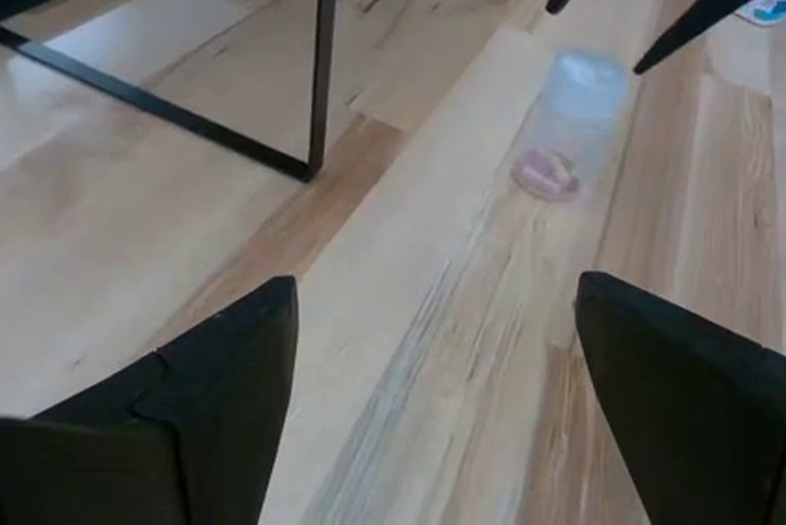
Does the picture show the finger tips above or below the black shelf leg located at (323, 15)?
In the picture, the finger tips are below the black shelf leg located at (323, 15).

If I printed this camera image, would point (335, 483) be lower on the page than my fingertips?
Yes.

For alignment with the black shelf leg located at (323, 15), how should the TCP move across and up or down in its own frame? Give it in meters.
Move 0.032 meters left and 0.043 meters up.

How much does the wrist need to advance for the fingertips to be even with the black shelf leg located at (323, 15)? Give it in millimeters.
Still 131 millimeters.

